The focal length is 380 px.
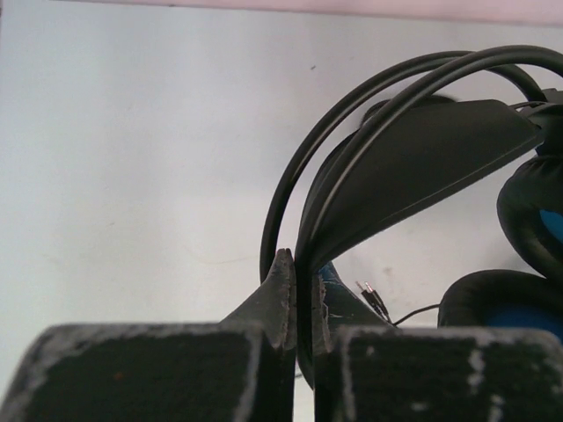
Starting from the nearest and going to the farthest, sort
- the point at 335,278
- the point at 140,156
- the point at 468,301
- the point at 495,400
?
the point at 495,400 → the point at 335,278 → the point at 468,301 → the point at 140,156

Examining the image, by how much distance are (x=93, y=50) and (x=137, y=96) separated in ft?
0.307

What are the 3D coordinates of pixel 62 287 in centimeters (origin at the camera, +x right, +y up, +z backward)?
(-25.8, -9.1, -46.7)

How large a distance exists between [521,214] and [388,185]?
121 millimetres

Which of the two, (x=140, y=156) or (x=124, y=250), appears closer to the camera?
(x=124, y=250)

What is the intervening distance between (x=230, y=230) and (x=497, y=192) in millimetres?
420

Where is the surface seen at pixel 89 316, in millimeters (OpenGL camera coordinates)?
(-225, -124, -462)

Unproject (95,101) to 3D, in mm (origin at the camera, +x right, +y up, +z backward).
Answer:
(-252, 149, -535)

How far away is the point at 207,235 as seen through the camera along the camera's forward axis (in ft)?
1.654

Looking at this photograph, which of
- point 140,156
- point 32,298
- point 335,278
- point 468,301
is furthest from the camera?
point 140,156

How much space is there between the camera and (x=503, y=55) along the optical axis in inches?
4.70

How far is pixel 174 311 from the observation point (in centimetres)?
47.4

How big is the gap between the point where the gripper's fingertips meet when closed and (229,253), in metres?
0.363

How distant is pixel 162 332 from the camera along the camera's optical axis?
0.116 ft

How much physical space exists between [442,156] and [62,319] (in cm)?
47.6

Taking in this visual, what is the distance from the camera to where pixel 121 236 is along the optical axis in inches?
19.33

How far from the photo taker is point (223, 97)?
1.841 feet

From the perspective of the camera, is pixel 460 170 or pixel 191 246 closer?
pixel 460 170

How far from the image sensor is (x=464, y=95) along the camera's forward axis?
2.024 ft

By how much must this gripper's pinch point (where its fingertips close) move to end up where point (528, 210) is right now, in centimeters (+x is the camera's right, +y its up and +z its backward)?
(12.1, 1.8, -4.0)

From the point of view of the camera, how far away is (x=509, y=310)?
0.696 ft

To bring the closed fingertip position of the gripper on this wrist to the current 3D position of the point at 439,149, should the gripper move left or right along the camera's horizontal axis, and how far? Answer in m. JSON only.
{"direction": "right", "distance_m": 0.044}

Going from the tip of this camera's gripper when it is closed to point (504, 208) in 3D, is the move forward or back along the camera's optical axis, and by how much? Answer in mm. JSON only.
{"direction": "forward", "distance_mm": 53}

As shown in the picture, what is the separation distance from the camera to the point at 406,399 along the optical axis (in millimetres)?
30

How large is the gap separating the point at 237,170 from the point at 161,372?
50.8 centimetres

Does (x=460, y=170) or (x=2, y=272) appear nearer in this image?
(x=460, y=170)

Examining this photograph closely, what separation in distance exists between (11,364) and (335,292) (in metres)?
0.485
